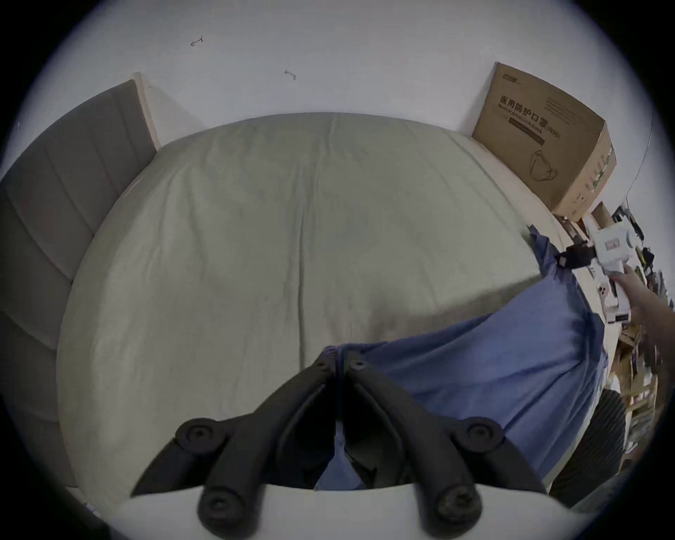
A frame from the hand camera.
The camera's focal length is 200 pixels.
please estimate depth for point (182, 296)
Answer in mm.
189

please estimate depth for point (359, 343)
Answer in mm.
172

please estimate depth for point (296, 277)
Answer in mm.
216

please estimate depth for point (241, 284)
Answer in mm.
206

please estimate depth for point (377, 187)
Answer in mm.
322

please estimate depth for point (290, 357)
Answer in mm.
170

